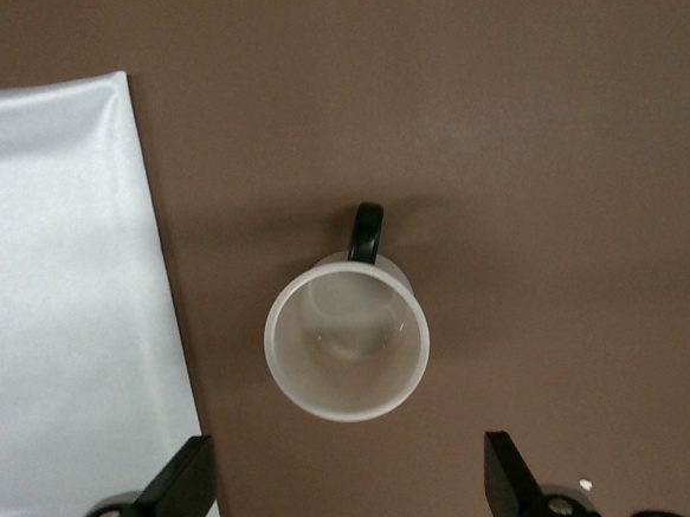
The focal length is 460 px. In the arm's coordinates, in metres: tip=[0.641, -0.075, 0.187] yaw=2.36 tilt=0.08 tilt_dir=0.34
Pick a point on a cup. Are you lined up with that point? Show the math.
Cup: at (346, 325)
Where the gripper would land: (373, 306)
Offset right in the image ≈ -0.021 m
Offset up in the image ≈ -0.015 m
Image right, in the arm's axes = (cos(yaw), sin(yaw)) = (cos(2.36), sin(2.36)) = (-0.710, 0.704)
Image up, in the arm's axes = (-sin(yaw), cos(yaw)) = (-0.704, -0.710)
Move = offset right × image right + offset up × image up = -0.021 × (-0.710, 0.704) + (-0.015) × (-0.704, -0.710) = (0.025, -0.004) m
New position = tip + move = (0.641, -0.075) + (0.025, -0.004) = (0.666, -0.079) m
Distance to move = √(0.025² + (-0.004)²) = 0.025 m
Lined up (within 0.02 m)? 0.025 ≥ 0.02, so no
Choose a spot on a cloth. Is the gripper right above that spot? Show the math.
Cloth: at (98, 411)
Where the gripper would land: (373, 306)
Offset right in the image ≈ -0.224 m
Offset up in the image ≈ -0.087 m
Image right, in the arm's axes = (cos(yaw), sin(yaw)) = (cos(2.36), sin(2.36)) = (-0.710, 0.704)
Image up, in the arm's axes = (-sin(yaw), cos(yaw)) = (-0.704, -0.710)
Move = offset right × image right + offset up × image up = -0.224 × (-0.710, 0.704) + (-0.087) × (-0.704, -0.710) = (0.220, -0.096) m
New position = tip + move = (0.641, -0.075) + (0.220, -0.096) = (0.861, -0.171) m
Distance to move = √(0.220² + (-0.096)²) = 0.240 m
Lined up (within 0.02 m)? 0.240 ≥ 0.02, so no
